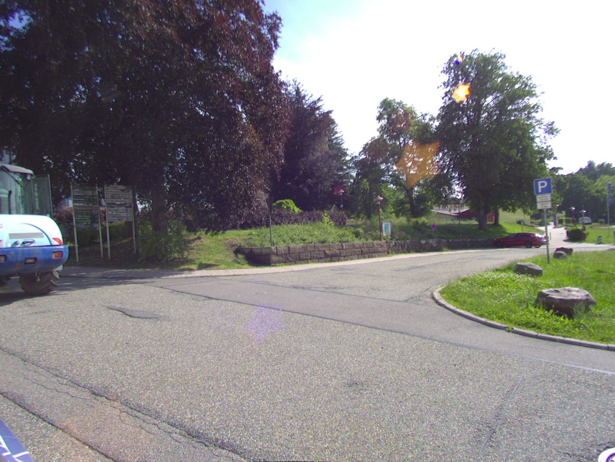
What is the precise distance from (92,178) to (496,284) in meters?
15.7

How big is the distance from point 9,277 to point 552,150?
49.7 m

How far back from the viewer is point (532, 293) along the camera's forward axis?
24.9 ft

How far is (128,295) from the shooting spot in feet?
27.0

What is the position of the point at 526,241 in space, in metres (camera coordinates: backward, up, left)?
(-35.90, -0.92, -20.08)

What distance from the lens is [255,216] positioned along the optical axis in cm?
1464

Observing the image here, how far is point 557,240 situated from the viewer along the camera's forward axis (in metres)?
50.2

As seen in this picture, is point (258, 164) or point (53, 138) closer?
point (53, 138)

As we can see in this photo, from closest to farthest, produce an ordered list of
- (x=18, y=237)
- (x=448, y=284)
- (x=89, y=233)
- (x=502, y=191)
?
(x=18, y=237) < (x=448, y=284) < (x=89, y=233) < (x=502, y=191)

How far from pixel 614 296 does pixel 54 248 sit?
1039 cm

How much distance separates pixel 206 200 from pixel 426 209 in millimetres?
61431

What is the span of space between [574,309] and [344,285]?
4.80 m

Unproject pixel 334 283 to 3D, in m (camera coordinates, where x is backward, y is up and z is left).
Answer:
(-10.25, -1.36, -0.71)

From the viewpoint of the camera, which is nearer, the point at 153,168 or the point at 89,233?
the point at 153,168

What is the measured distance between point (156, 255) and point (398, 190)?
6129 centimetres

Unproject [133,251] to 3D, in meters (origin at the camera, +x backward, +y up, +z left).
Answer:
(-14.29, -0.77, 6.58)

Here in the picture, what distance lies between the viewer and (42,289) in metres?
7.79

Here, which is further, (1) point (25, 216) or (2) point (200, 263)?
(2) point (200, 263)

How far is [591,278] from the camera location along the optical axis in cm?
943

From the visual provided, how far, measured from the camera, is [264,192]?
15143 millimetres

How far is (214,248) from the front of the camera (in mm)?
16247

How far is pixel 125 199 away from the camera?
14.5m

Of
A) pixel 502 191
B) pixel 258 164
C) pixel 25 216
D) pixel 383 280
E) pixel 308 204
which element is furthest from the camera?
pixel 308 204
